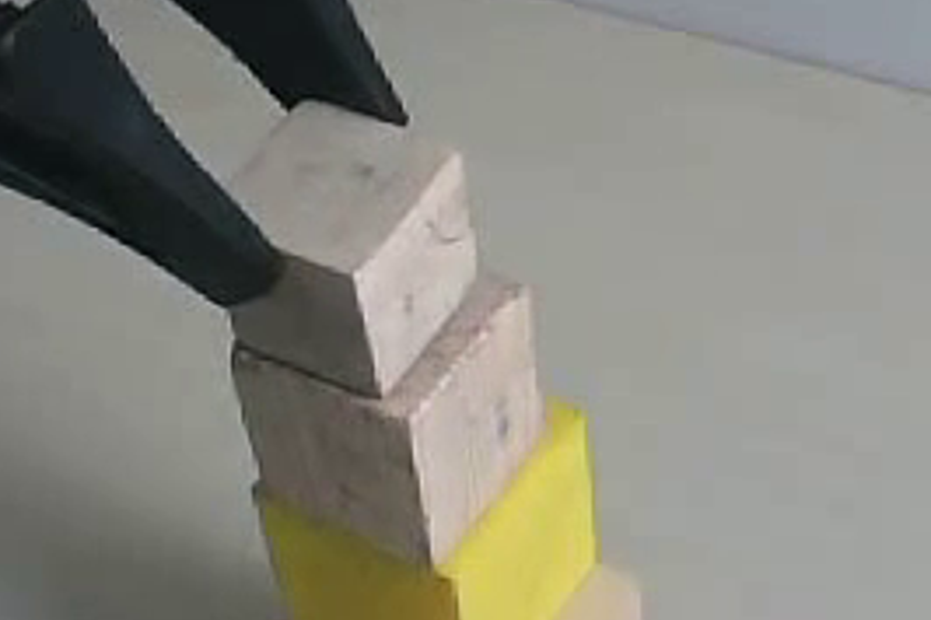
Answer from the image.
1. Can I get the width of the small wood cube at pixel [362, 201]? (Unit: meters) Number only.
0.051
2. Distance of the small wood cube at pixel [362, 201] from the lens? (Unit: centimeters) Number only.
34.9
